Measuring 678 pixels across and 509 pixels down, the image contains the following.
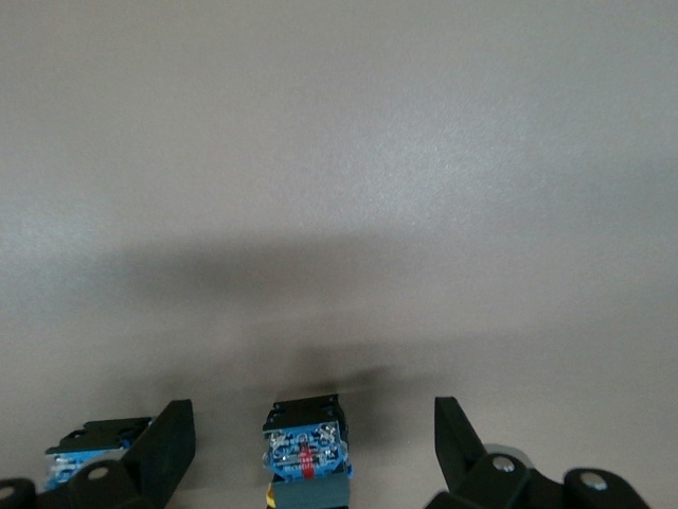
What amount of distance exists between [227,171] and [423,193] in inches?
3.59

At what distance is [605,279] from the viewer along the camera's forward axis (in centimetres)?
19.2

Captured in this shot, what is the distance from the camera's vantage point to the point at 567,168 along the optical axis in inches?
7.40

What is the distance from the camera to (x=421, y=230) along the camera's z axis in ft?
0.627

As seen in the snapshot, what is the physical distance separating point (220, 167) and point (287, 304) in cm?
7.1

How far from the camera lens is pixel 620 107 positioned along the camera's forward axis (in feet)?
0.608

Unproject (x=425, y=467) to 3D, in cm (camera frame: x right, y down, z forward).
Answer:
(4.1, 10.4, 20.1)

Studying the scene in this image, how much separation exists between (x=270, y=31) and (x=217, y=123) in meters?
0.048

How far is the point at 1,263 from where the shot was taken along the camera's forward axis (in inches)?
7.64

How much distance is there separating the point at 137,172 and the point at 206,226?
0.041 meters

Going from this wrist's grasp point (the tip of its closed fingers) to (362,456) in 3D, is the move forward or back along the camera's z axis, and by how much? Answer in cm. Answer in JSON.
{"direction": "forward", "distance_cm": 3.7}

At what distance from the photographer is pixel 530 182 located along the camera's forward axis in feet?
0.619

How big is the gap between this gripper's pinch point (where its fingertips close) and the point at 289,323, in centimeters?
4.4

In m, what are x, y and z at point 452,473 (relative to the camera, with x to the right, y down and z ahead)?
(0.034, 0.066, 0.123)

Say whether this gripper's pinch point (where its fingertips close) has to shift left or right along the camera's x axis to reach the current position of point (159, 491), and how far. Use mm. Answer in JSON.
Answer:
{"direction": "left", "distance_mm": 43}

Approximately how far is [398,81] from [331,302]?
106 millimetres

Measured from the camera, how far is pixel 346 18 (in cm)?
18.3

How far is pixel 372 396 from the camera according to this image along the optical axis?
19.9 centimetres

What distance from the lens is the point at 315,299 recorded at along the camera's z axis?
7.65 inches

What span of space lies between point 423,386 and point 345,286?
6.1cm

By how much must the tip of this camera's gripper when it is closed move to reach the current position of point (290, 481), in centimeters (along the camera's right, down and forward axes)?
(-1.0, 3.5, 0.7)

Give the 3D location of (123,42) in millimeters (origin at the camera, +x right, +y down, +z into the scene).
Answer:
(-99, -97, 185)
